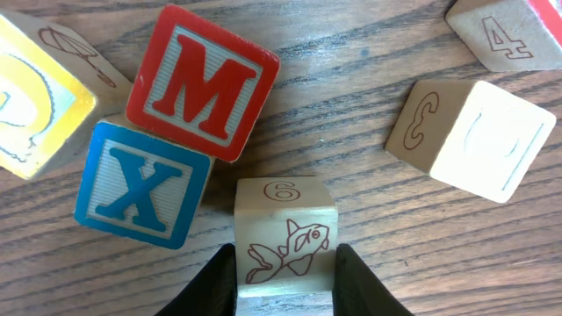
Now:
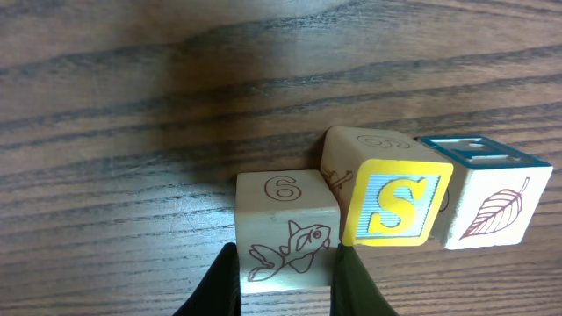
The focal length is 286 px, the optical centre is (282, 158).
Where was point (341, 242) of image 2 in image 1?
on the gripper
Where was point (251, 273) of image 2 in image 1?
moved
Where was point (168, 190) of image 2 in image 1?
out of view
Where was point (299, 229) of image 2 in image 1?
moved
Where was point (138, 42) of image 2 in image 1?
out of view
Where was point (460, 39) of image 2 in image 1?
out of view
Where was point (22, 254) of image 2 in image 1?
out of view
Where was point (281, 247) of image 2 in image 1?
moved
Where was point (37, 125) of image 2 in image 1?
out of view
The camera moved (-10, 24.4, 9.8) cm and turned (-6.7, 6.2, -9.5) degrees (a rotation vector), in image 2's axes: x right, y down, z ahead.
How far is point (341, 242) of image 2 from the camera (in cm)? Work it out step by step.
In image 1: it moves with the camera, so can't triangulate
Depth ≈ 8.5 cm
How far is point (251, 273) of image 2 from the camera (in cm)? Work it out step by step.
In image 1: it moved, so can't triangulate
Depth ≈ 8.6 cm
